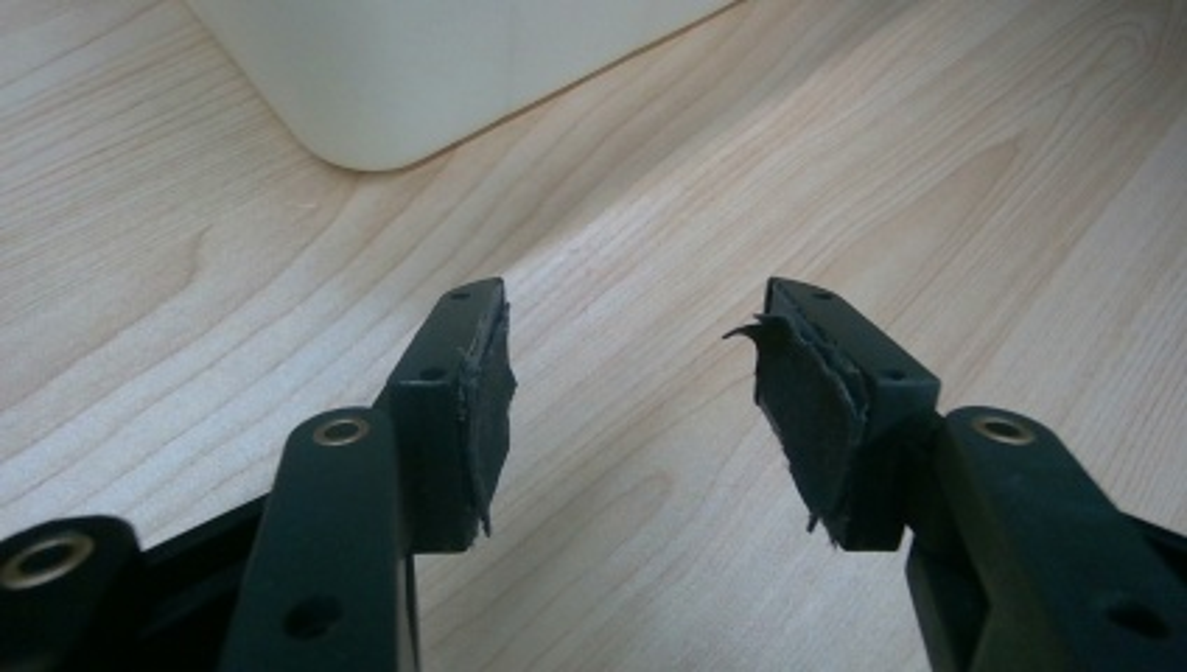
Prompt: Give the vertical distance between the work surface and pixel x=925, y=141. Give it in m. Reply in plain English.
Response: Its height is 0.000m.

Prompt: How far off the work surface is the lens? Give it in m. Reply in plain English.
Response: The camera is at 0.148m.

